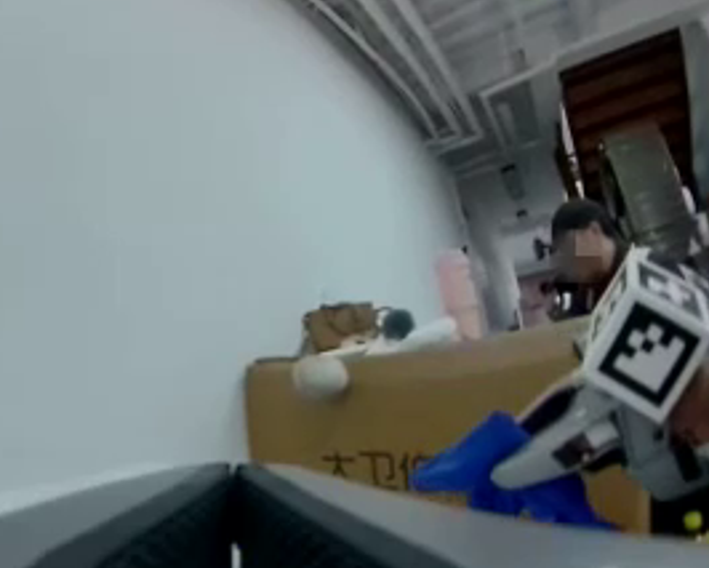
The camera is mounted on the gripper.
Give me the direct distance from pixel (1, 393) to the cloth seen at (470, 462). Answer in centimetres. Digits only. 66.4
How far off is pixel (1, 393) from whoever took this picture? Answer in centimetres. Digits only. 46.6
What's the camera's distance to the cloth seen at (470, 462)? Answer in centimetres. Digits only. 34.4
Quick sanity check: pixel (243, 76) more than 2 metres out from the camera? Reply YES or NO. NO
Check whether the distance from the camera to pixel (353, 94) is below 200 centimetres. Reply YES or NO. NO
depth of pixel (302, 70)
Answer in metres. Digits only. 1.823
